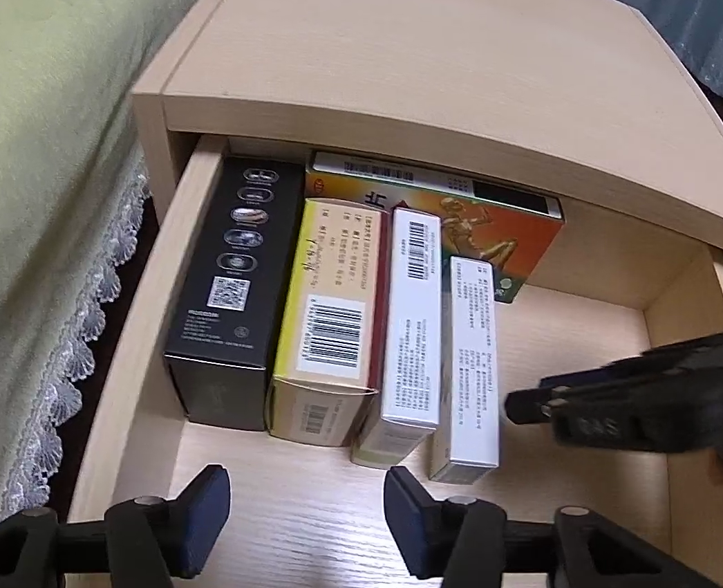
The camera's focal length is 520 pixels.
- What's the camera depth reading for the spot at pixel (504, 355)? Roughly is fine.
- 32cm
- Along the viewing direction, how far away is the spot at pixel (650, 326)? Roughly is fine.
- 35cm
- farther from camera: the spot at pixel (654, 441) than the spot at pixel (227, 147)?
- no
